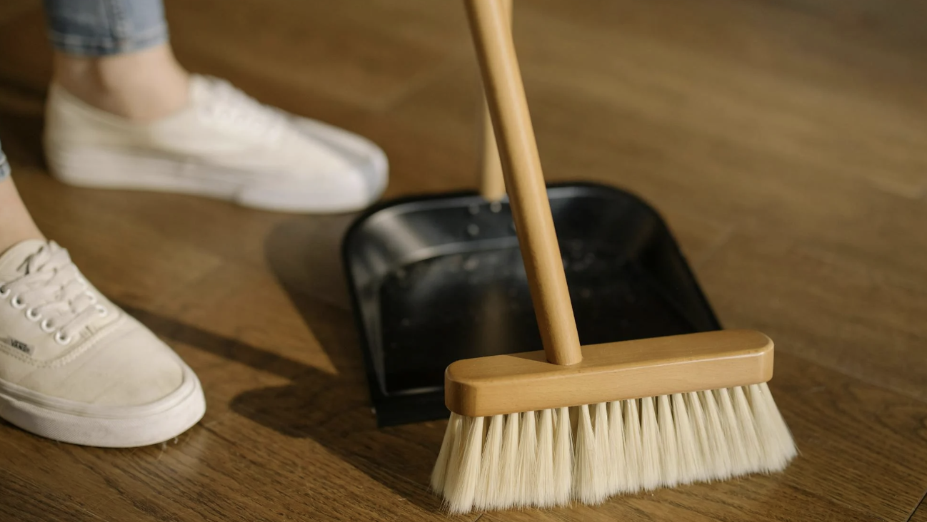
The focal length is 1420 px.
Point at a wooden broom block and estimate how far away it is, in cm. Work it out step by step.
Position in the image: (608, 374)
Endpoints: (444, 391), (772, 354)
Size in pixels = sqrt((772 - 444)^2 + (391 - 354)^2) = 330 px
True size: about 19.9 cm
Depth = focal length * true size / size in pixels = 1420 * 19.9 / 330 = 85.6 cm
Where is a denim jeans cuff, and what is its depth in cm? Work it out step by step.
Position in the image: (108, 42)
Endpoints: (53, 45), (167, 38)
Size in pixels = sqrt((167 - 53)^2 + (45 - 38)^2) = 114 px
True size: about 8.9 cm
Depth = focal length * true size / size in pixels = 1420 * 8.9 / 114 = 110.9 cm
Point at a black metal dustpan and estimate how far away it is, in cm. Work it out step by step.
Position in the image: (484, 282)
Endpoints: (353, 307), (681, 254)
Size in pixels = sqrt((681 - 353)^2 + (307 - 254)^2) = 332 px
True size: about 25.1 cm
Depth = focal length * true size / size in pixels = 1420 * 25.1 / 332 = 107.4 cm
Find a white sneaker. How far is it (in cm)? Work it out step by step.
Position in the image: (217, 152)
Endpoints: (44, 133), (386, 172)
Size in pixels = sqrt((386 - 44)^2 + (172 - 133)^2) = 344 px
True size: about 28.2 cm
Depth = focal length * true size / size in pixels = 1420 * 28.2 / 344 = 116.4 cm
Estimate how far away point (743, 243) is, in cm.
113.7
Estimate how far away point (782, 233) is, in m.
1.149
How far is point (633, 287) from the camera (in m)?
1.076
